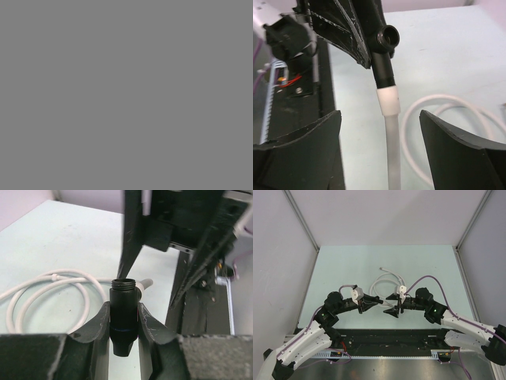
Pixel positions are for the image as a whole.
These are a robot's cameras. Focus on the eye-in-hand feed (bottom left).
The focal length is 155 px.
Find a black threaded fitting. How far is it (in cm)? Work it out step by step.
Pixel: (123, 313)
Edges: (125, 278), (125, 356)
Size in pixels = 356 - 278 = 78 px
Real size ≈ 6.7 cm
Distance from the camera = focal length × real size / size in pixels = 155 × 6.7 / 78 = 13.3 cm
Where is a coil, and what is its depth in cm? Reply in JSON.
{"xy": [40, 289], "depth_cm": 42.9}
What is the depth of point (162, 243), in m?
0.220
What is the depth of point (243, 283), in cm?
50.1
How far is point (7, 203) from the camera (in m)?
0.621
